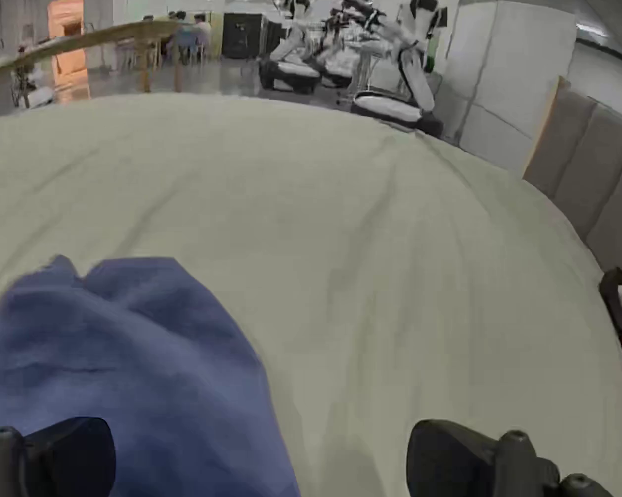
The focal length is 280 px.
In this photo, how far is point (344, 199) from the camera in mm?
291

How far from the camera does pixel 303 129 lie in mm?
470

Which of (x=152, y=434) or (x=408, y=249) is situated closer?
(x=152, y=434)

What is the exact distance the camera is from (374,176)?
1.183 feet

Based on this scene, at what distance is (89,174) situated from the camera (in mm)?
251

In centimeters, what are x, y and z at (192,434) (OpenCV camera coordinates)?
(-5.0, 8.1, 9.7)

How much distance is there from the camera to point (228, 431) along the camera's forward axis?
100 millimetres

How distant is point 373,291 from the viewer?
0.641ft

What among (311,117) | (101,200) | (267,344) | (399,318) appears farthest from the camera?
(311,117)

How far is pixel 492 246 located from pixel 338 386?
0.28 metres

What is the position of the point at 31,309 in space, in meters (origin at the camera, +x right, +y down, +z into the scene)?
(-0.171, 0.031, 0.111)

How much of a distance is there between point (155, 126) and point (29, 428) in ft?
1.49

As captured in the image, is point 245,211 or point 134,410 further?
point 245,211

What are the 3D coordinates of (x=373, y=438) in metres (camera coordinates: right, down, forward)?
(0.035, 0.091, 0.116)

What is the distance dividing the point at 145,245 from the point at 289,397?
147 millimetres

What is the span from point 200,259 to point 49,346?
11.4 centimetres

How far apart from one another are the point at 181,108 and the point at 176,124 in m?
0.13

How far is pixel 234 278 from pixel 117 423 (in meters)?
0.11

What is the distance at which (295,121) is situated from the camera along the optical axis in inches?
19.99

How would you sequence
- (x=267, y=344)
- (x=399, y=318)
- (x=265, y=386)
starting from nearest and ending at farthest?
(x=265, y=386) < (x=267, y=344) < (x=399, y=318)

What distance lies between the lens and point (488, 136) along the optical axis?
7.202ft

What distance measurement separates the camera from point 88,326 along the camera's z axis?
0.12 metres

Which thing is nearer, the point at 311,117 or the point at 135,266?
the point at 135,266
